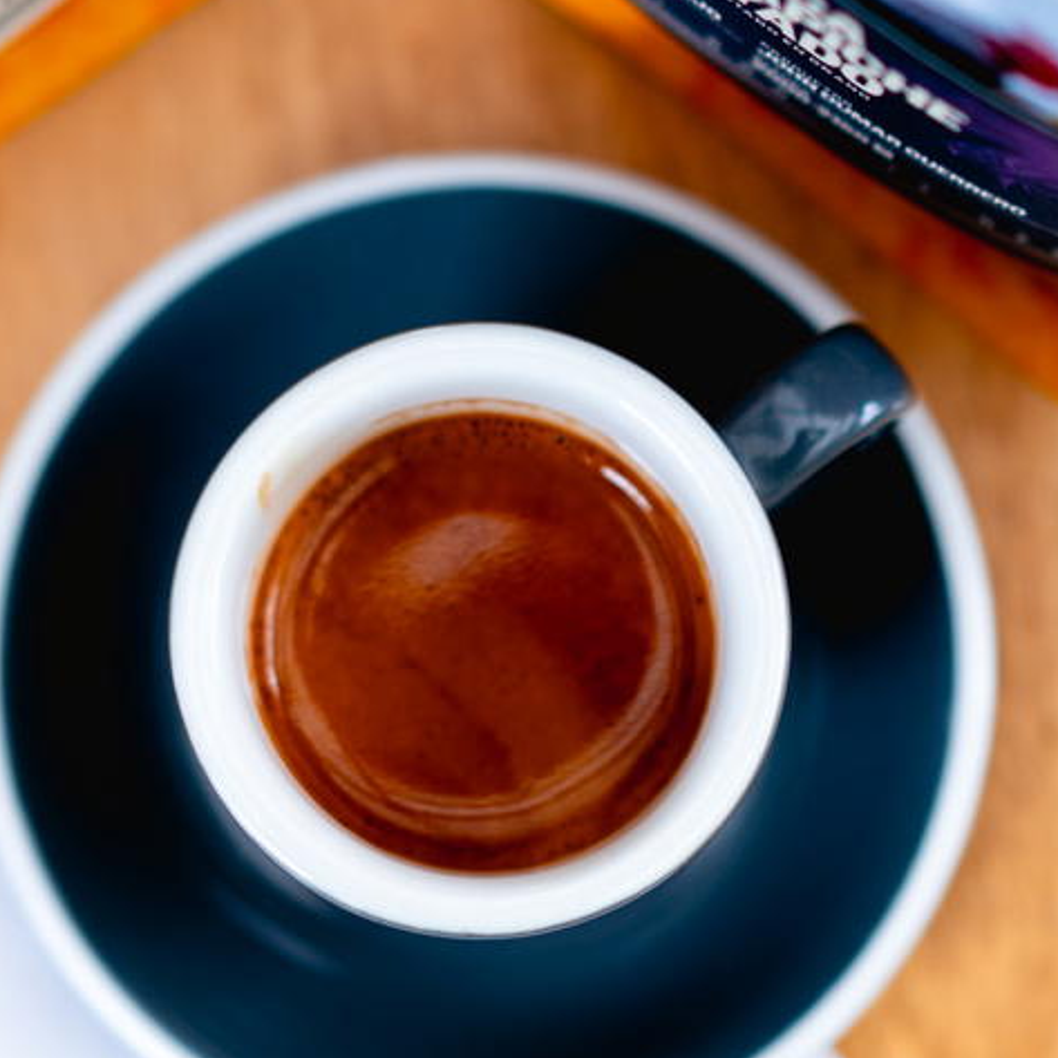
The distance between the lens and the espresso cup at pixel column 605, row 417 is 26.3 centimetres.
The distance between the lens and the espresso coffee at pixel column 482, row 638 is 28.7 centimetres.
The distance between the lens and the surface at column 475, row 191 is 29.1 centimetres.
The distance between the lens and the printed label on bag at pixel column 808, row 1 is 24.9 centimetres.
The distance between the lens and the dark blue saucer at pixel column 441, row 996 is 28.6 centimetres.
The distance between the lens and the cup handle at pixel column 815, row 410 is 25.9 centimetres.
